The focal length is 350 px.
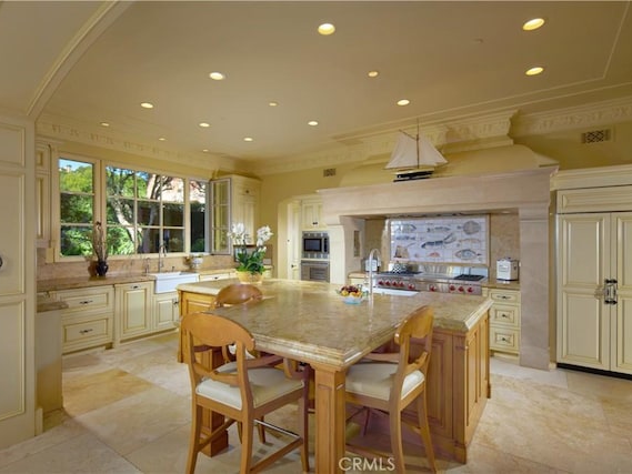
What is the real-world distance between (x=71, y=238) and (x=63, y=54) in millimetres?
3392

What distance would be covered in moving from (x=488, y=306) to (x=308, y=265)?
388 cm

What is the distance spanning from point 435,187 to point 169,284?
3780mm

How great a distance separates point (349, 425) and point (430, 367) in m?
0.76

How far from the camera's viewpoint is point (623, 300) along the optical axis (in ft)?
11.5

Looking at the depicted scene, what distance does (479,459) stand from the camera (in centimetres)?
217

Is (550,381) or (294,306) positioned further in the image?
(550,381)

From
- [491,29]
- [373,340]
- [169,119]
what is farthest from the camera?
[169,119]

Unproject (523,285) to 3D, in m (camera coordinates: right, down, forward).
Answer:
(2.23, 0.53, 3.86)

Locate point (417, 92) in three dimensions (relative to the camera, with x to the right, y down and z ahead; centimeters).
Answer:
(103, -147, 362)

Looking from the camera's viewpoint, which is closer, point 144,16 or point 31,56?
point 31,56

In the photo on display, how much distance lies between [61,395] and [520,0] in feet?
14.1

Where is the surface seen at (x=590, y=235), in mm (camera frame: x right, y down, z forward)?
(2744, -11, 3631)

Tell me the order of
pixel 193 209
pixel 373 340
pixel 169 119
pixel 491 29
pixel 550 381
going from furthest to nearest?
pixel 193 209 → pixel 169 119 → pixel 550 381 → pixel 491 29 → pixel 373 340

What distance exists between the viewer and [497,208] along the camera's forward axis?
4.00m

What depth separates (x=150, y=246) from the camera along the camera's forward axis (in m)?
5.32

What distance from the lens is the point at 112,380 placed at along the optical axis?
10.7ft

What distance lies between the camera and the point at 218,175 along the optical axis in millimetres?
6267

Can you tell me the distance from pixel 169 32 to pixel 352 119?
245cm

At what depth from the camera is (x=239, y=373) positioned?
1.52m

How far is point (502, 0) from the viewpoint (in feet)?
7.28

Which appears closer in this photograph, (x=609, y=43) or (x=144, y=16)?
(x=144, y=16)

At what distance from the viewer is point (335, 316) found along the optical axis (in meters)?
2.04
